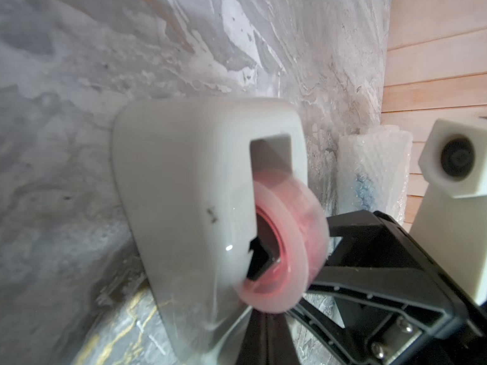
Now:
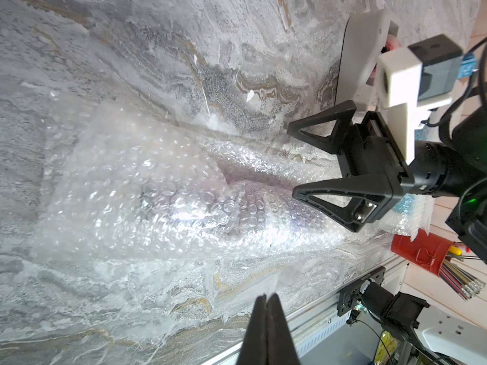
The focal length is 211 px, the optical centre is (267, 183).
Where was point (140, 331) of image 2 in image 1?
out of view
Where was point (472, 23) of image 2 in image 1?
[386, 39]
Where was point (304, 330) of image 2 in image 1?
out of view
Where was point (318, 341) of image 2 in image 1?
out of view
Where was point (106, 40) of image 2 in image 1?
out of view
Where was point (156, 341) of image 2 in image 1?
out of view
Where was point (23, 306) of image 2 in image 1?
out of view
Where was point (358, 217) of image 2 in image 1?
moved
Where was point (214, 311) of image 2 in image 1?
out of view
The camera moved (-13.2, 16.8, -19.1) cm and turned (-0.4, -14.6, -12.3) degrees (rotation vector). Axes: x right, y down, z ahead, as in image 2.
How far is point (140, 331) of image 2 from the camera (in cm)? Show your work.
Same point in image 1: out of view, so can't triangulate
Estimated depth ≈ 22.4 cm
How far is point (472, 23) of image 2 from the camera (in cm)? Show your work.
Same point in image 1: (386, 39)
Lens distortion: small, but non-square pixels can throw off triangulation
Estimated depth ≈ 50.9 cm
